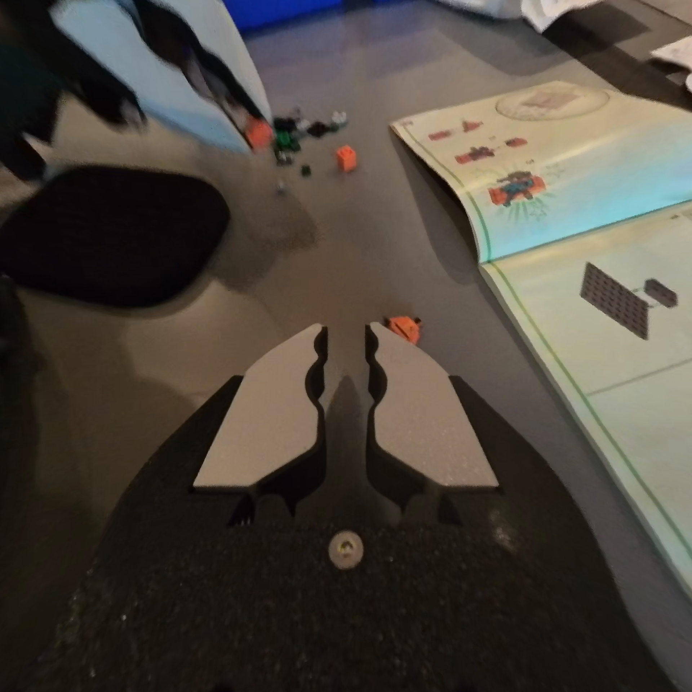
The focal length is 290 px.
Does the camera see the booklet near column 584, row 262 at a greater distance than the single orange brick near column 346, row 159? No
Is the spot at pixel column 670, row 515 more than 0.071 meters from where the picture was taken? Yes
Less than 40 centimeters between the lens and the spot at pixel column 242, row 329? Yes
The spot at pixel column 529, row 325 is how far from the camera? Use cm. 17.7 centimeters
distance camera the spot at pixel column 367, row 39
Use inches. 14.2 inches
